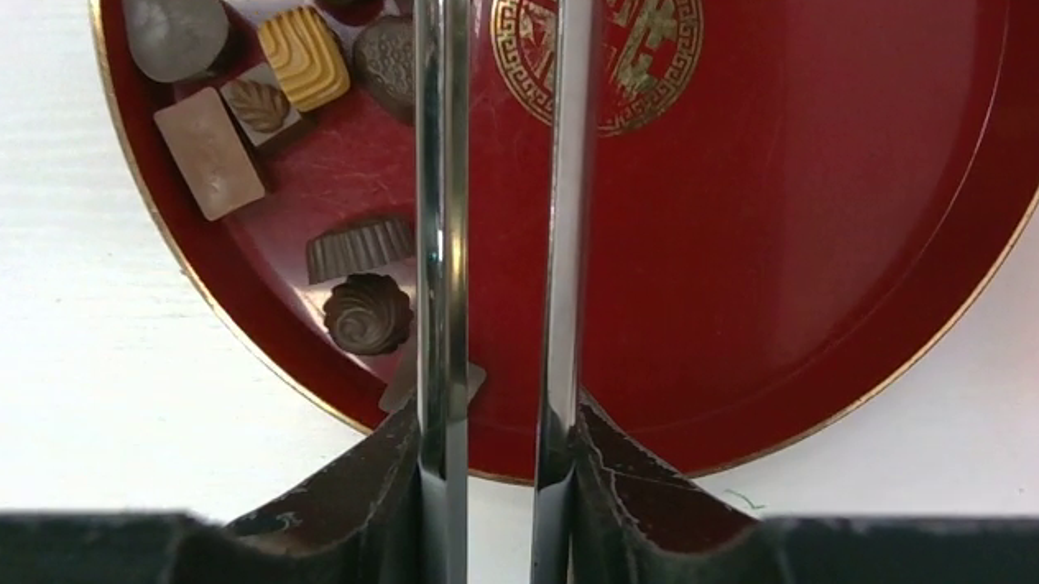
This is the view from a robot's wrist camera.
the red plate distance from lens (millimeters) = 238
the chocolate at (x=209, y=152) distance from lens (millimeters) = 219
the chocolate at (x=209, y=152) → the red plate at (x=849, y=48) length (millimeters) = 212
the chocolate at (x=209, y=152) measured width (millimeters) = 21
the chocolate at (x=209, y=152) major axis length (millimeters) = 36
